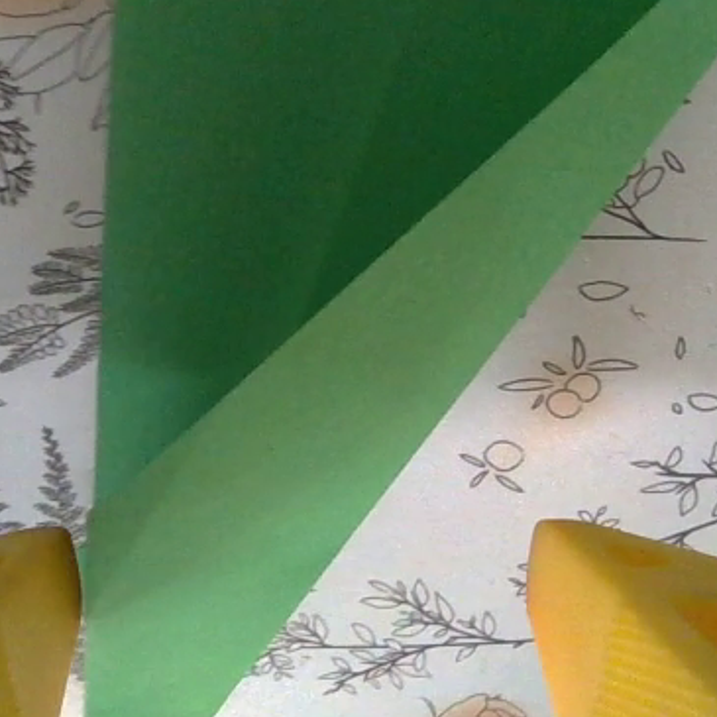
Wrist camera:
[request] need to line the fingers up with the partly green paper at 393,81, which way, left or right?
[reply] right
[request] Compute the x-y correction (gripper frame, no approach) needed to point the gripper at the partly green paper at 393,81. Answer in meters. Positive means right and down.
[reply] [0.012, -0.051]
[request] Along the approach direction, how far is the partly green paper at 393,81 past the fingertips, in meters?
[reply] 0.035
